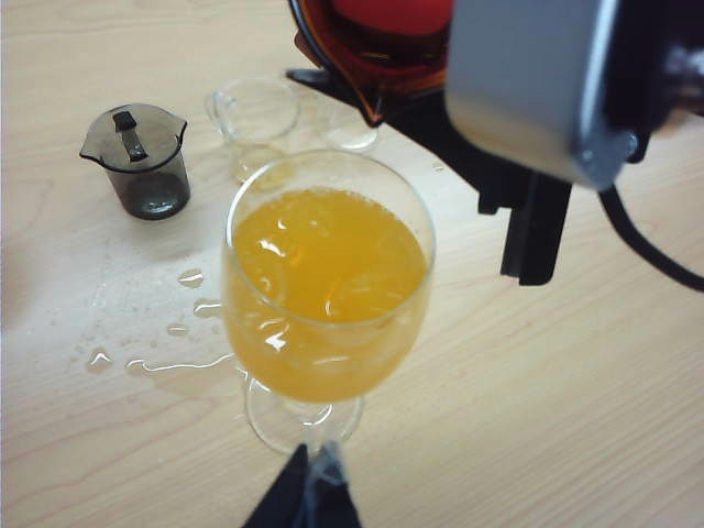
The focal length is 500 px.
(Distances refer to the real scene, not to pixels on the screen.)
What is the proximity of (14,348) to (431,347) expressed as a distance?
0.882ft

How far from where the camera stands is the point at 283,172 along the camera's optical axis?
17.7 centimetres

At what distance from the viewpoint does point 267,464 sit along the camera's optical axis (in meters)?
0.30

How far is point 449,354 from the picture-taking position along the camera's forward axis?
1.157 feet

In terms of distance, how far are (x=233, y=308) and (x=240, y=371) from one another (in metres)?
0.17

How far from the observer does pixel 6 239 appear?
34.5cm

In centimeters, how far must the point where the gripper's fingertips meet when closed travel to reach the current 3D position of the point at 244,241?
9.1

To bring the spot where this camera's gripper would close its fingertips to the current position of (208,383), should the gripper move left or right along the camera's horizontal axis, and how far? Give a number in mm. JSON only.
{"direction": "left", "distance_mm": 88}

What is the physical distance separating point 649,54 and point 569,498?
0.32 meters

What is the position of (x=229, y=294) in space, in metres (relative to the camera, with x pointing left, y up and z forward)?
(0.043, -0.009, 0.164)

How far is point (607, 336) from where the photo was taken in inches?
14.91

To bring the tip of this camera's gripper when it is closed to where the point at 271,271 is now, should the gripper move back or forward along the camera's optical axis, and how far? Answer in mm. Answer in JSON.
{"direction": "forward", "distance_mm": 71}

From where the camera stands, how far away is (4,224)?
0.35 meters

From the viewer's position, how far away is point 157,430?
0.988ft

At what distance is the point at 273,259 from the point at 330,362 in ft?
0.13

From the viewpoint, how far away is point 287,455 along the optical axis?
0.998ft

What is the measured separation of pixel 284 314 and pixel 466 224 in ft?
0.94

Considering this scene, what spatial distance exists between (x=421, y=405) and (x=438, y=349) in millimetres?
42

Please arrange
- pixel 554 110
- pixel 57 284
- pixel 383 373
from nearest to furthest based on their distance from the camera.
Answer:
pixel 554 110 → pixel 383 373 → pixel 57 284

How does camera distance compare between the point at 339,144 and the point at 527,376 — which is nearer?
the point at 527,376

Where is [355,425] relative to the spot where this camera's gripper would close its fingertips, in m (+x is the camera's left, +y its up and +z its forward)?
(-0.006, -0.064, 0.224)

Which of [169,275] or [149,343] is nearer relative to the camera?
[149,343]

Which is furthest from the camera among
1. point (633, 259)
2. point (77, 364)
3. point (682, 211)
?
point (682, 211)

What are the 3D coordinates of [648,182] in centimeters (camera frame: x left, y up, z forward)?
(-26.5, 7.7, 46.3)

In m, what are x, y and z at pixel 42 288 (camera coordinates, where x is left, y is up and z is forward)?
(0.211, -0.015, 0.332)

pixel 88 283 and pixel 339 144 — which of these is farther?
pixel 339 144

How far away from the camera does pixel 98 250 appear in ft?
1.15
